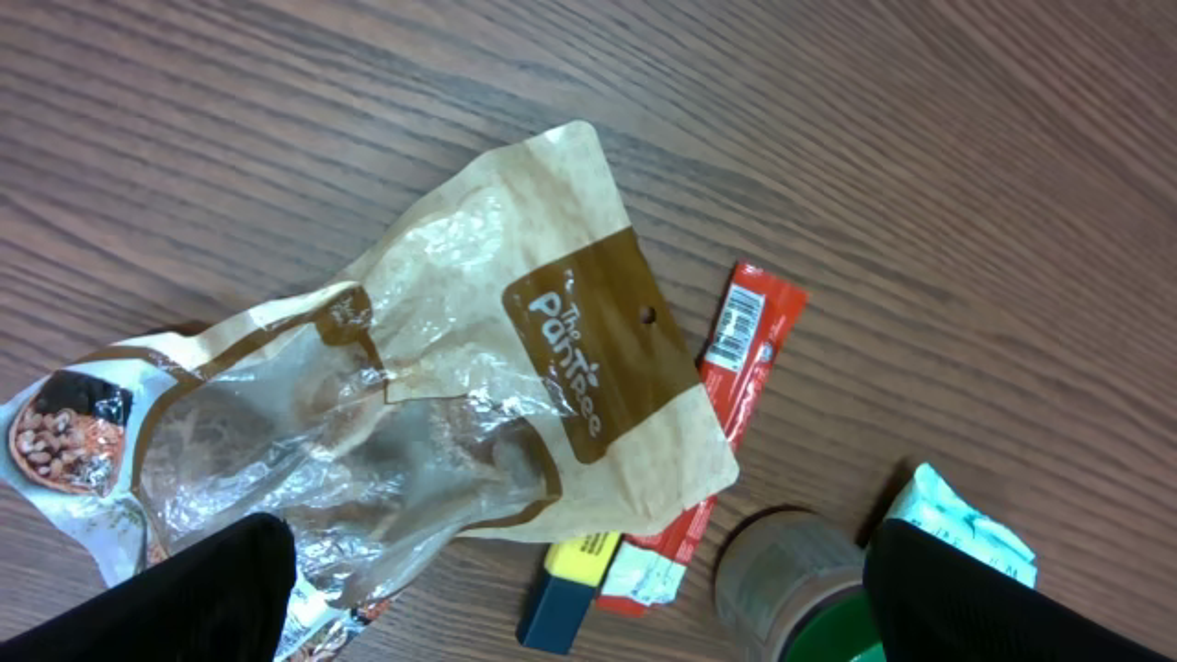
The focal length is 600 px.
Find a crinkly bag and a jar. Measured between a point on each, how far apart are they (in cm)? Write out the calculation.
Crinkly bag: pixel (370, 442), depth ≈ 20.4 cm
Jar: pixel (782, 559), depth ≈ 23.6 cm
Gap in the image plane ≈ 16.1 cm
Depth gap = 23.6 − 20.4 = 3.2 cm
Straight-line distance = √(gap in the image plane² + depth gap²) = √(16.1² + 3.2²) = 16.4 cm
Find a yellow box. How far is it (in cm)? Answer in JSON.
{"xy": [574, 593], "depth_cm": 24.5}
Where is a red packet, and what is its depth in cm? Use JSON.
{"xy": [753, 341], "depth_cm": 24.3}
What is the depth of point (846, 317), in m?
0.254
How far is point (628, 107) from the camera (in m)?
0.221
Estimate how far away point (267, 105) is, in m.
0.201
